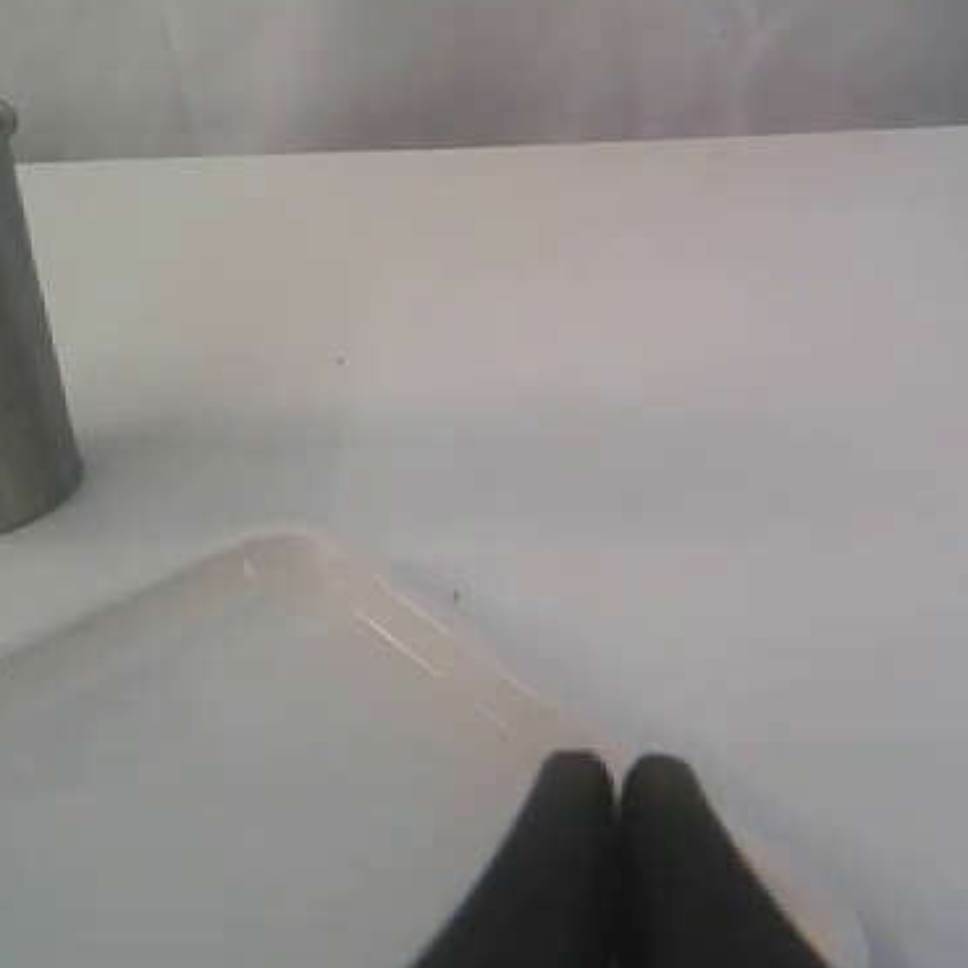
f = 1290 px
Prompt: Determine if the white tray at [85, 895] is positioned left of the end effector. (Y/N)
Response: Y

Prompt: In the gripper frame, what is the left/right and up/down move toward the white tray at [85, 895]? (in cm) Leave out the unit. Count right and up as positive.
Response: [-12.2, -11.5]

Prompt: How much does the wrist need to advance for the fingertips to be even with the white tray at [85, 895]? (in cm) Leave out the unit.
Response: 16.2

